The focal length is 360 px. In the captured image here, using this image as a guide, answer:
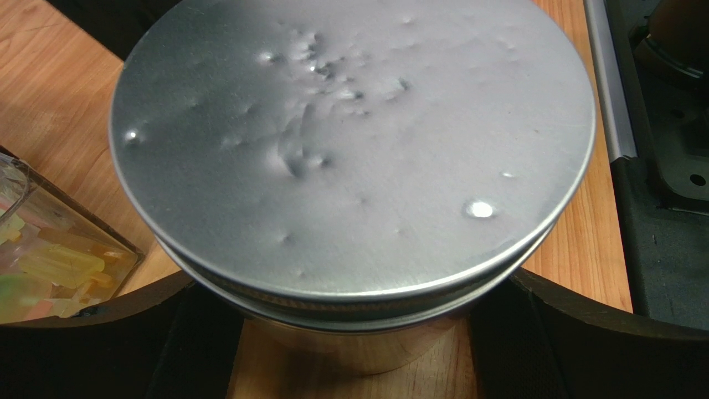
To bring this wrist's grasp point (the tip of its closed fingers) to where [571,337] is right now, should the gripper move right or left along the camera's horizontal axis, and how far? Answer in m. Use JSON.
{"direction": "right", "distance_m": 0.038}

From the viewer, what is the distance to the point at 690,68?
181 millimetres

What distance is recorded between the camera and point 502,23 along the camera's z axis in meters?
0.071

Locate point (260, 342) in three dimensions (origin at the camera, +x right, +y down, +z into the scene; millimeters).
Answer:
(-38, 53, 136)

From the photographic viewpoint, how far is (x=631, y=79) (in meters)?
0.196

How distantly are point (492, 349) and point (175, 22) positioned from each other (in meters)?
0.108

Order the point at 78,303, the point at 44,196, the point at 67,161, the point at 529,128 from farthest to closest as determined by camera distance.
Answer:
the point at 67,161 → the point at 78,303 → the point at 44,196 → the point at 529,128

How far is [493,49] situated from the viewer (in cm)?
6.8

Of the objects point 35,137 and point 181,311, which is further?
point 35,137

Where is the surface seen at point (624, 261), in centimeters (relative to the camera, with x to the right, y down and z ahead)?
(11.3, 2.5, 15.1)

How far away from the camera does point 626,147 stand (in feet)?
0.587

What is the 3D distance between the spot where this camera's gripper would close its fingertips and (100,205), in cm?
12.4

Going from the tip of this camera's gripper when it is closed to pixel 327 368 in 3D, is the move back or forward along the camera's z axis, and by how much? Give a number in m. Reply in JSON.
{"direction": "back", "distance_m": 0.018}

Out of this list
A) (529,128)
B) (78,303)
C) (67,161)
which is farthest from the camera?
(67,161)

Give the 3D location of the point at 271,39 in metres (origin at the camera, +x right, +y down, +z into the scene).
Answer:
(-0.017, -0.032, 0.070)

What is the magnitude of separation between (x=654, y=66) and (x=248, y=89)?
0.226 meters

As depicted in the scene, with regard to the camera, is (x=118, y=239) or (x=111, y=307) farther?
(x=118, y=239)

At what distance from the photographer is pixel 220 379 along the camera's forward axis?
0.094m

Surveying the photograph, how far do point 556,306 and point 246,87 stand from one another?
0.076 metres

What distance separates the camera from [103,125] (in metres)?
0.193

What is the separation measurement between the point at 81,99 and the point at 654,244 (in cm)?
30.0

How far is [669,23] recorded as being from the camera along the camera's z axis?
180mm

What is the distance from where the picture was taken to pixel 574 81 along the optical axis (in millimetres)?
63

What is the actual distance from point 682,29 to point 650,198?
0.289ft

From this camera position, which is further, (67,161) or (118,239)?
(67,161)

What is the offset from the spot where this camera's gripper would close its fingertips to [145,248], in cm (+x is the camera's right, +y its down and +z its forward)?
(-9.3, 0.1, 0.7)

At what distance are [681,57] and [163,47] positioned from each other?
23.5 centimetres
